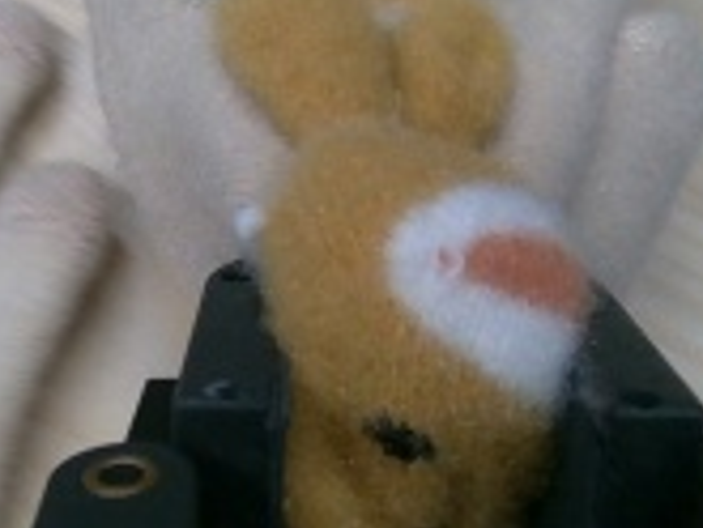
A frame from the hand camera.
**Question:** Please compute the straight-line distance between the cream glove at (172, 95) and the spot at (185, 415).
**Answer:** 4.7 cm

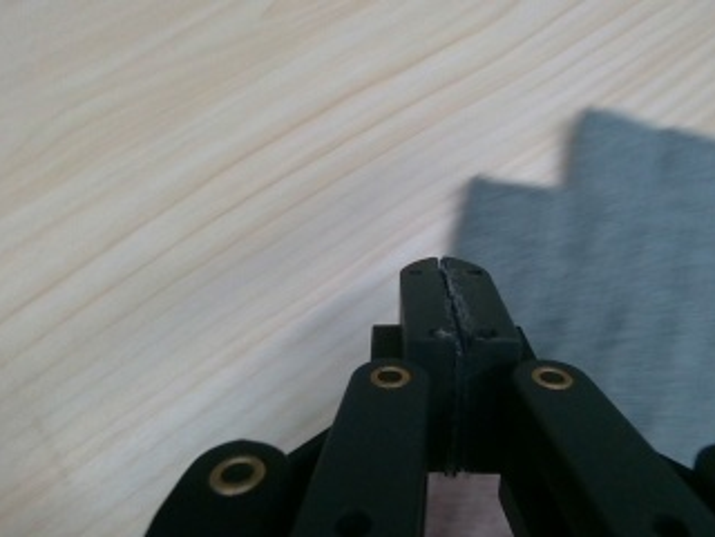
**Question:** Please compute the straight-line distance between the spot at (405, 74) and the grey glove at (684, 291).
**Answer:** 11.0 cm

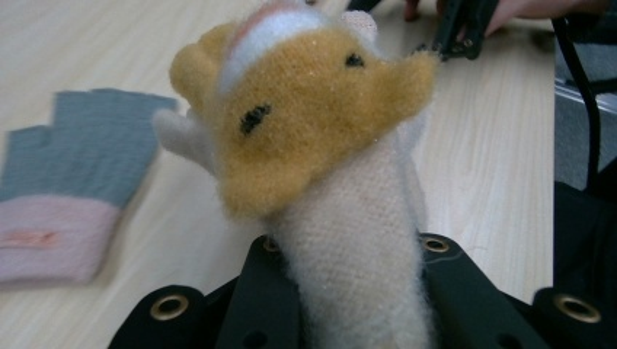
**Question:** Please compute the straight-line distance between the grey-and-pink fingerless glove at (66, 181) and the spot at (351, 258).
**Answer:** 22.2 cm

